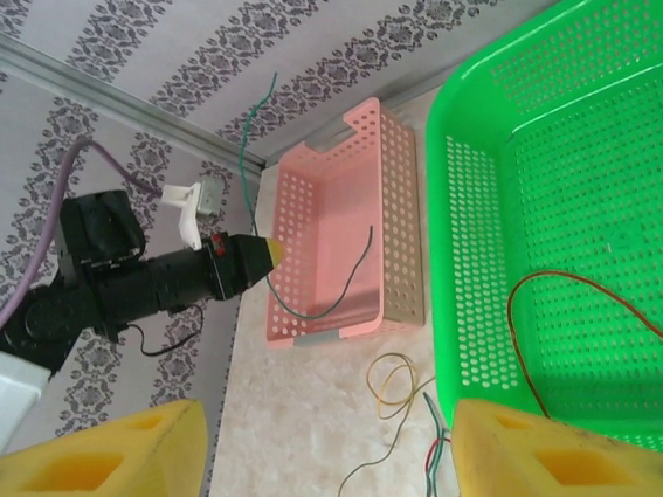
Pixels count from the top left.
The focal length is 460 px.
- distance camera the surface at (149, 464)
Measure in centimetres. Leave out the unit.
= 6.8
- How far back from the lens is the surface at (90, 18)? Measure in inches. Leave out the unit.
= 24.6
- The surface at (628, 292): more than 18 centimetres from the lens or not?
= yes
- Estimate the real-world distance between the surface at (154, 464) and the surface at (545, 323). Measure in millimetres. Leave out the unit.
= 417
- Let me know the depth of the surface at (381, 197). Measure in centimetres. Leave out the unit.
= 51.6
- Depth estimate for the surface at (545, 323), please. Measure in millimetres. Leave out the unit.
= 421
